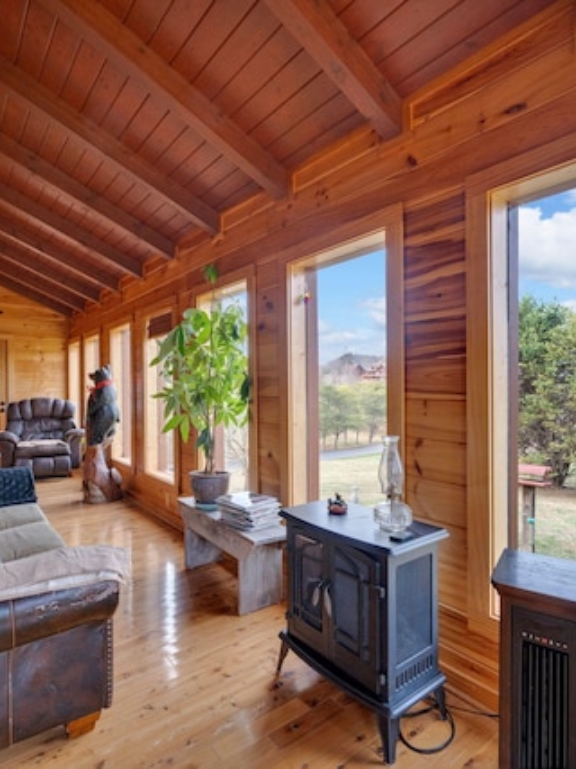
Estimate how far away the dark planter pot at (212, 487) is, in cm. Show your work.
Edge pixels: (190, 486), (229, 486)
Physical size ≈ 26.4 cm
Apparent size = 229 − 190 = 39 px
Focal length ≈ 450 px
Distance from the camera = focal length × physical size ÷ apparent size = 450 × 26.4 ÷ 39 = 304.6 cm
